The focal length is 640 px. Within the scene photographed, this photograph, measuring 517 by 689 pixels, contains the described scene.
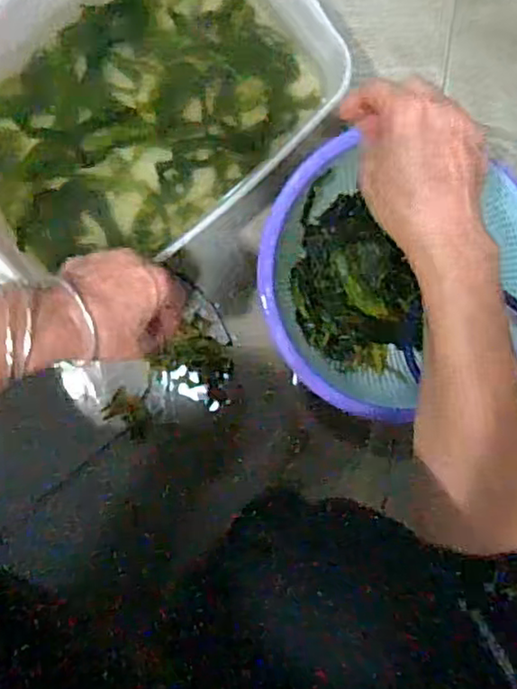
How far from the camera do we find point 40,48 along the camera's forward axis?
1.803 feet

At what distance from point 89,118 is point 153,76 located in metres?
0.069

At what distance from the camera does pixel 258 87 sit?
57.9cm

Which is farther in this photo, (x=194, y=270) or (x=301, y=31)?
(x=194, y=270)

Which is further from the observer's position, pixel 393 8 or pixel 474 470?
pixel 393 8

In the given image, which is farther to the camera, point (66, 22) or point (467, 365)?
point (66, 22)

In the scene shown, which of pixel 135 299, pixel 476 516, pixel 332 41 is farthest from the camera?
pixel 332 41

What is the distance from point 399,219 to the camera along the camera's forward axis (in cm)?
36.9

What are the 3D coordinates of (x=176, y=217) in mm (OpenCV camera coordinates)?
(-77, -118, 595)

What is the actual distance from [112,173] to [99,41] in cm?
11.2

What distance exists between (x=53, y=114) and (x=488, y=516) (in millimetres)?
471

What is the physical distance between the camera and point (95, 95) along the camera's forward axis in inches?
22.30

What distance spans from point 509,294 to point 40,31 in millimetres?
458

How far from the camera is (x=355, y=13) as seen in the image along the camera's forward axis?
0.609 meters

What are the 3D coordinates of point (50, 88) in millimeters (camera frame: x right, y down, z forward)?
(-181, -223, 557)

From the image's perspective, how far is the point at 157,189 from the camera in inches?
23.01

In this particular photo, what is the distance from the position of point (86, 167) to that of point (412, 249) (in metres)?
0.331

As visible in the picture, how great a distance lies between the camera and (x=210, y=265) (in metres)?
0.611

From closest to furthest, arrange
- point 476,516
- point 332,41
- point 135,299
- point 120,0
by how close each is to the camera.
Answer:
point 476,516 < point 135,299 < point 332,41 < point 120,0

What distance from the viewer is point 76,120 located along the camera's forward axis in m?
0.563

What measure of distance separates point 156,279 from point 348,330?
0.717ft

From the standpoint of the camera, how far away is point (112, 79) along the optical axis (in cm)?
56.8

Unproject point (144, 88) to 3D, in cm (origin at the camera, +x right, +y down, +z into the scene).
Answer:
(-10.2, -22.9, 57.3)
